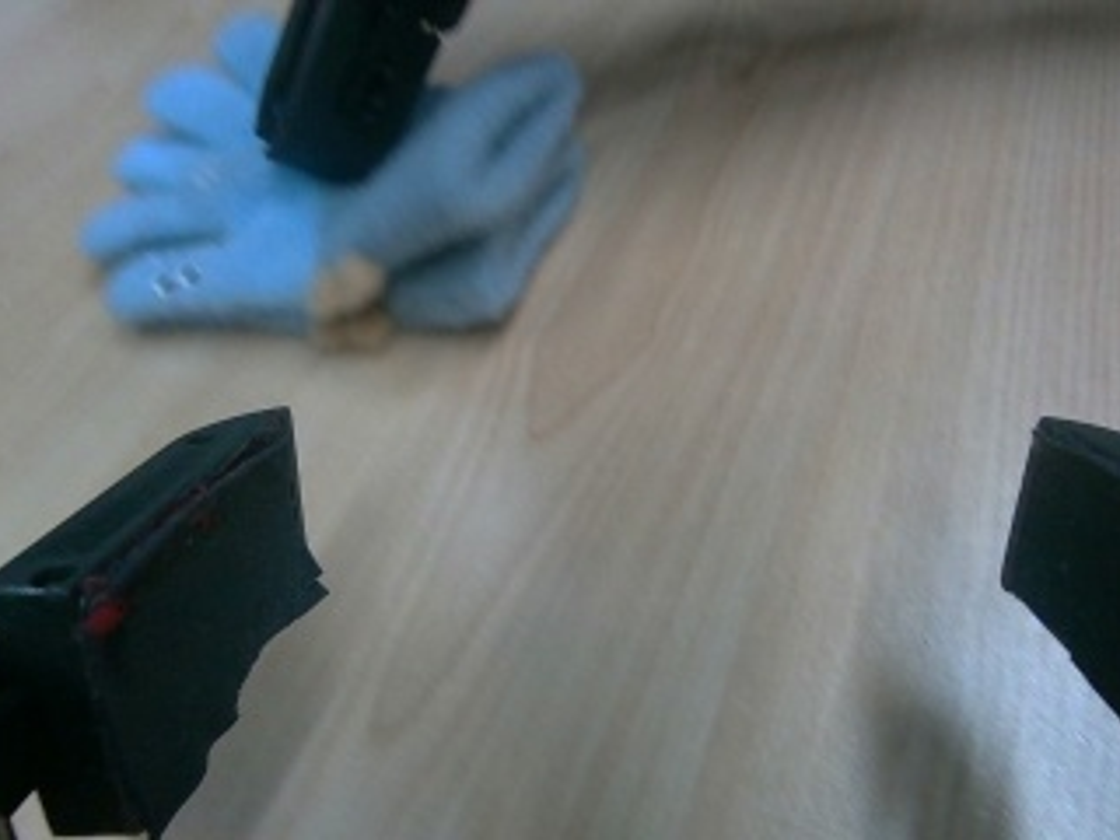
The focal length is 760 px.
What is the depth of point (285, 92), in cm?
16.6
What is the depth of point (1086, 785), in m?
0.100
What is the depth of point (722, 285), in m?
0.167
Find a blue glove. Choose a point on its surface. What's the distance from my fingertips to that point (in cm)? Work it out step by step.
Where the fingertips would meet: at (649, 471), depth ≈ 11.4 cm
Blue glove: at (236, 243), depth ≈ 17.6 cm
Ahead = object depth - fingertip depth = 17.6 - 11.4 = 6.2 cm
Right of the fingertips ≈ -9.0 cm
Down from the fingertips ≈ -4.9 cm
Total distance = √(ahead² + right² + down²) = √(6.2² + (-9.0)² + (-4.9)²) = 12.0 cm
